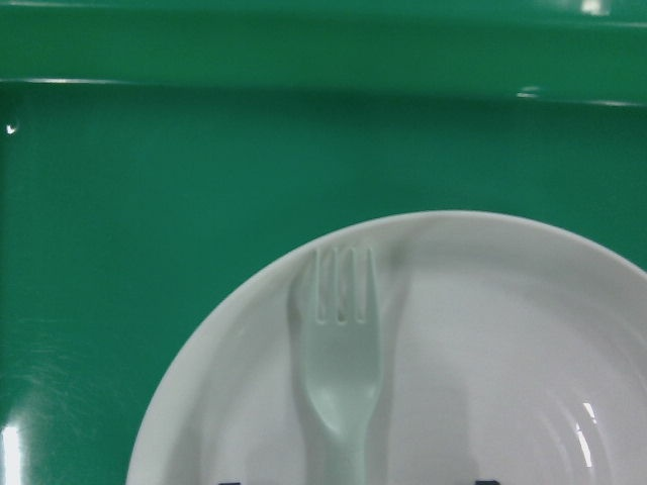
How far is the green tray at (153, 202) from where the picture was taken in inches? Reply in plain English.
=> The green tray at (153, 202) sits 5.5 in from the camera.
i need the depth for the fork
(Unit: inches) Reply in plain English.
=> From where the picture was taken, the fork is about 5.2 in away.
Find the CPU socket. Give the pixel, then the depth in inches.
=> This image doesn't seem to have a CPU socket in it.
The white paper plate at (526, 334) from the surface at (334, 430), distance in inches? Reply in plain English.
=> Going straight from the white paper plate at (526, 334) to the surface at (334, 430) covers 2.4 in.
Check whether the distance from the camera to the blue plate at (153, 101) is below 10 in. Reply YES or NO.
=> I can't find the blue plate in this picture.
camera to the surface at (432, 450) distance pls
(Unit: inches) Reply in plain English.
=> The surface at (432, 450) sits 5.1 in from the camera.
